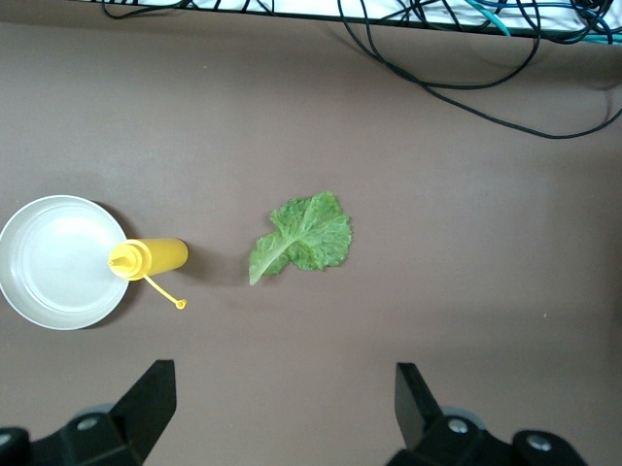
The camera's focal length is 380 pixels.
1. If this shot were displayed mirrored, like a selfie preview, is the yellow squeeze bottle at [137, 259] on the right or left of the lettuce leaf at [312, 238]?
right
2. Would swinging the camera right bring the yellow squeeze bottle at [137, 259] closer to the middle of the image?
no
